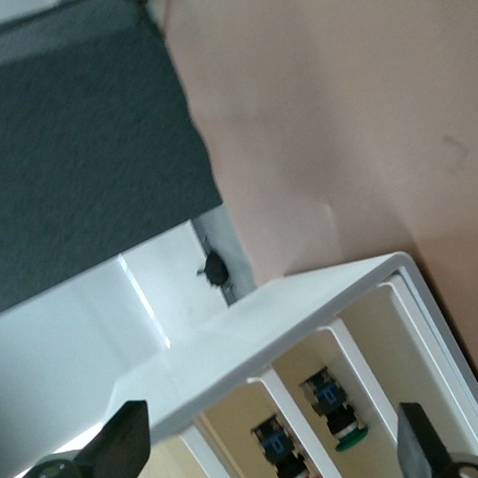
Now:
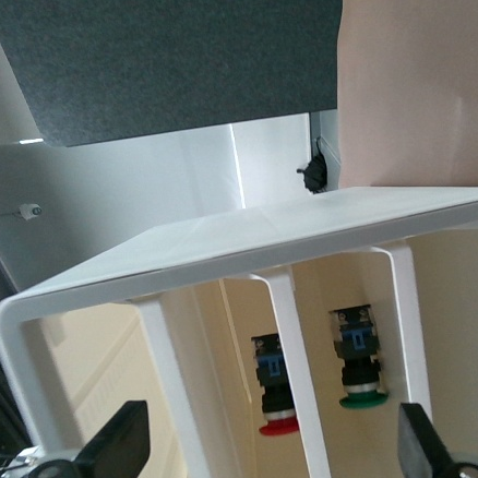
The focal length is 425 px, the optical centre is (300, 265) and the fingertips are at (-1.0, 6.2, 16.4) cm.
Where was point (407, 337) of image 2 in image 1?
[363, 377]
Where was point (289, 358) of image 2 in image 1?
[295, 425]
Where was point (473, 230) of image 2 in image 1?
[373, 291]
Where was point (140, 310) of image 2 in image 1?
[183, 437]
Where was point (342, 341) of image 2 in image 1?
[318, 402]
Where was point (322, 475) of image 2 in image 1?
out of view
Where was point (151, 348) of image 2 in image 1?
[199, 462]
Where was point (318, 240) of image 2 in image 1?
[284, 337]
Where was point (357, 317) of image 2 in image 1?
[321, 379]
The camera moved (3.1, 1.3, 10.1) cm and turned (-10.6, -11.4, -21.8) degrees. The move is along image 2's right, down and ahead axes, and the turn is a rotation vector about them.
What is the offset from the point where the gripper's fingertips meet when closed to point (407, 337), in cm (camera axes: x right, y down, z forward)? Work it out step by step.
Same point in image 1: (363, 377)
Lens distortion: small
With the camera's turn undone = (363, 377) rotated by (10.6, 11.4, 21.8) degrees = (415, 332)
Disparity in x = 415 - 407 = 8 px, too small to triangulate
Depth ~ 23.7 cm
Right of the camera = (x - centre x) * depth / focal length = (407 - 300) * 23.7 / 425 = 6.0 cm
Down from the camera = (y - centre y) * depth / focal length = (337 - 265) * 23.7 / 425 = 4.0 cm
Offset = (right, down, depth) - fingertips = (6.0, 4.0, 23.7) - (-1.0, 6.2, 16.4) = (7.0, -2.2, 7.3) cm
Would closing now pinch that exact spot? no
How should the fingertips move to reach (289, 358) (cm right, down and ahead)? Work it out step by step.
Same point in image 1: (295, 425)
Lens distortion: small
With the camera's turn undone = (295, 425) rotated by (10.6, 11.4, 21.8) degrees = (334, 345)
Disparity in x = 334 - 289 = 45 px
Pixels from centre = 334 - 300 = 34 px
Depth = (focal length * move right - pixels from centre * move ahead) / disparity = (425 * 3.1 - 34 * 10.1) / 45 = (1317.5 - 343.4) / 45 = 974.1 / 45 = 21.6 cm
Right of the camera = (x - centre x) * depth / focal length = (289 - 300) * 21.6 / 425 = -0.6 cm
Down from the camera = (y - centre y) * depth / focal length = (358 - 265) * 21.6 / 425 = 4.7 cm
Offset = (right, down, depth) - fingertips = (-0.6, 4.7, 21.6) - (-1.0, 6.2, 16.4) = (0.4, -1.5, 5.2) cm
Would closing now pinch that exact spot? no
